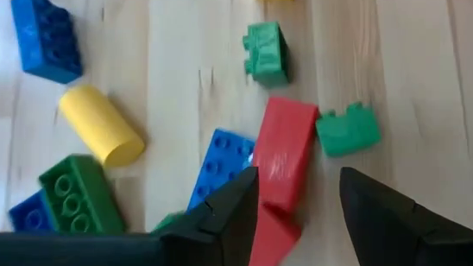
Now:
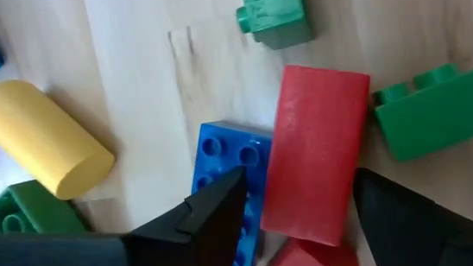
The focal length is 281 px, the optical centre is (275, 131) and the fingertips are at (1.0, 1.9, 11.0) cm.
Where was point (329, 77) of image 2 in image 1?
[294, 106]
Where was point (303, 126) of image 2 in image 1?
[276, 135]
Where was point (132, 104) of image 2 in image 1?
[164, 112]
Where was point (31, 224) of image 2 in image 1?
[78, 182]
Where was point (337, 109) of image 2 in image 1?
[297, 125]
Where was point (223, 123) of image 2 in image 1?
[228, 129]
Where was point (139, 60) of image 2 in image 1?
[176, 85]
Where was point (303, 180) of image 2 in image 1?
[274, 167]
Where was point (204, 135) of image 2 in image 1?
[216, 135]
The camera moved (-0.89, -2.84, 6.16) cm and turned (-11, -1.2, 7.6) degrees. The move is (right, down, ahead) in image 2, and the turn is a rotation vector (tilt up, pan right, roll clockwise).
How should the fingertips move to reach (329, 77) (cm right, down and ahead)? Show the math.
Match in image 1: (294, 106)
Lens distortion: small
Corrected for the turn = (294, 106) rotated by (11, 1.2, -7.6) degrees = (293, 47)
Shift in x = 293 - 329 = -36 px
Pixels from centre = 293 - 275 = 18 px
Depth = (focal length · move right - pixels from centre · move ahead) / shift = (281 · (-0.89) - 18 · 6.16) / (-36) = (-250.09 - 110.88) / (-36) = -360.97 / (-36) = 10.0 cm
Right of the camera = (x - centre x) · depth / focal length = (329 - 275) · 10.0 / 281 = 1.9 cm
Down from the camera = (y - centre y) · depth / focal length = (77 - 131) · 10.0 / 281 = -1.9 cm
From the fingertips = (right, down, depth) - fingertips = (1.9, -1.9, 10.0) - (1.0, 1.9, 11.0) = (0.9, -3.8, -1.0) cm
Between the fingers? no
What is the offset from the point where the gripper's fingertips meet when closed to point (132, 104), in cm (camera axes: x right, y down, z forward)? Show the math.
Match in image 1: (164, 112)
Lens distortion: small
Corrected for the turn = (164, 112) rotated by (11, 1.2, -7.6) degrees = (163, 72)
Shift in y = 72 - 104 = -32 px
Pixels from centre = 72 - 131 = -59 px
Depth = (focal length · move down - pixels from centre · move ahead) / shift = (281 · (-2.84) - (-59) · 6.16) / (-32) = (-798.04 - (-363.44)) / (-32) = -434.6 / (-32) = 13.6 cm
Right of the camera = (x - centre x) · depth / focal length = (132 - 275) · 13.6 / 281 = -6.9 cm
Down from the camera = (y - centre y) · depth / focal length = (104 - 131) · 13.6 / 281 = -1.3 cm
From the fingertips = (right, down, depth) - fingertips = (-6.9, -1.3, 13.6) - (1.0, 1.9, 11.0) = (-7.9, -3.2, 2.6) cm
Between the fingers? no
